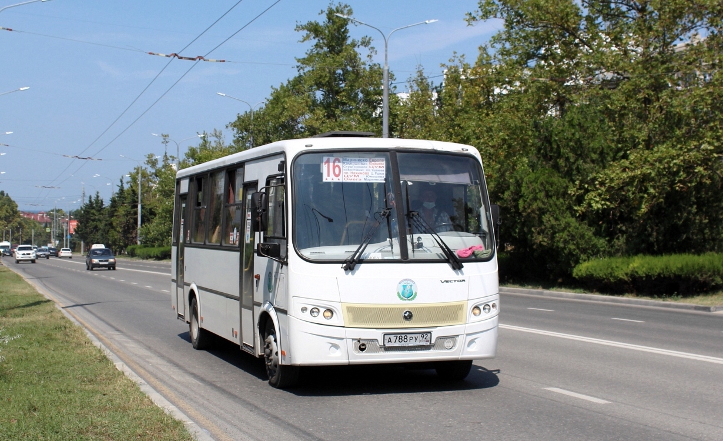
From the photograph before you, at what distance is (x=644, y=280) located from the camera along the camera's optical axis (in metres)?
22.2

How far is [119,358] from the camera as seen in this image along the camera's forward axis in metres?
10.6

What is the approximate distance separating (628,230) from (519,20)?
1006cm

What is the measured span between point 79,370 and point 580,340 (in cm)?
723

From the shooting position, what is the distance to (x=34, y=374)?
27.8 ft

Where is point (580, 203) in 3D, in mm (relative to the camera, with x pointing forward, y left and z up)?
(24922, -6878, 526)

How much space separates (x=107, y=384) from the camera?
793cm

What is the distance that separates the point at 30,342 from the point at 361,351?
602 centimetres

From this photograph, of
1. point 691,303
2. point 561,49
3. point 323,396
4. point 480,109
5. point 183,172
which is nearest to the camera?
point 323,396

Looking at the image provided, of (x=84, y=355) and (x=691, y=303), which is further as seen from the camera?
(x=691, y=303)

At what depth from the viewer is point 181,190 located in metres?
13.0

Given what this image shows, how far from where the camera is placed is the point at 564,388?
7.96 m

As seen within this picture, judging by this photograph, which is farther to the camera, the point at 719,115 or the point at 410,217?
the point at 719,115

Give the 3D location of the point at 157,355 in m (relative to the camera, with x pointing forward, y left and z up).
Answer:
(11.21, 2.89, -1.91)

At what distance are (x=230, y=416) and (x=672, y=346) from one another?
24.0 feet

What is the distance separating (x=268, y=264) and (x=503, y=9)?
81.0ft

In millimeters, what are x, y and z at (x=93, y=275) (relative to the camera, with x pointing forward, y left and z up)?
(41906, 14141, -2903)

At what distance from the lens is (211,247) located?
10.7 meters

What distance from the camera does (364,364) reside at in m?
7.55

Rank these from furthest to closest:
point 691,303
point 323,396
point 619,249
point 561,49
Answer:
1. point 561,49
2. point 619,249
3. point 691,303
4. point 323,396

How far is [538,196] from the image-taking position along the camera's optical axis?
80.6 feet

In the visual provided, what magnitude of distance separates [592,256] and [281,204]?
58.7ft

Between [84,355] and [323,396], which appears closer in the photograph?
[323,396]
